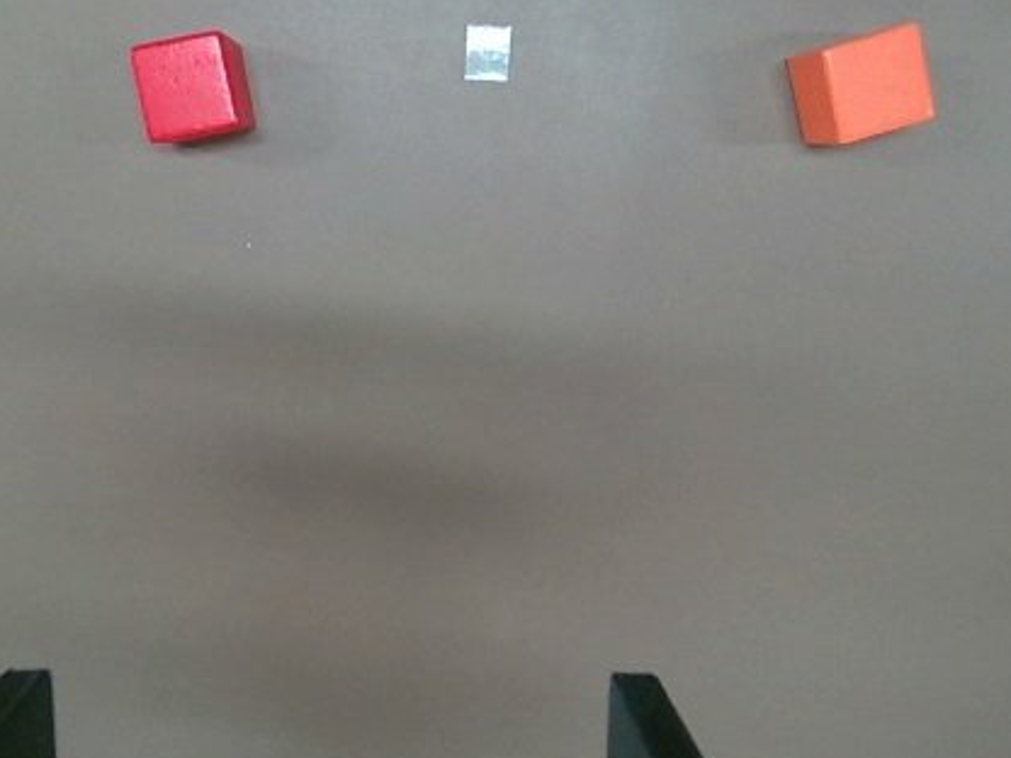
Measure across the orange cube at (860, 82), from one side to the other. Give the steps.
True span ≈ 5.2 cm
Opposite edges: (848, 38), (875, 137)
Span in pixels = √((875 - 848)² + (137 - 38)²) = 103 px
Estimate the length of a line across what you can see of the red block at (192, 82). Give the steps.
True span ≈ 5.5 cm
Opposite edges: (183, 34), (203, 142)
Span in pixels = √((203 - 183)² + (142 - 34)²) = 110 px
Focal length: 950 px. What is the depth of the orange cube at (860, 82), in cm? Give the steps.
Depth = focal length · true span / span in pixels = 950 · 5.2 / 103 = 48.0 cm
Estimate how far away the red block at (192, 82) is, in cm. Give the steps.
Depth = focal length · true span / span in pixels = 950 · 5.5 / 110 = 47.5 cm
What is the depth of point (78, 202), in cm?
54.6
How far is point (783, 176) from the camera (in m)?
0.530
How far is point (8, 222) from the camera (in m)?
0.549
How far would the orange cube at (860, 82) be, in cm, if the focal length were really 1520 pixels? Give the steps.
Depth = focal length · true span / span in pixels = 1520 · 5.2 / 103 = 76.7 cm
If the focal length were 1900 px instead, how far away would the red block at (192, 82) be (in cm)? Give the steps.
Depth = focal length · true span / span in pixels = 1900 · 5.5 / 110 = 95.0 cm
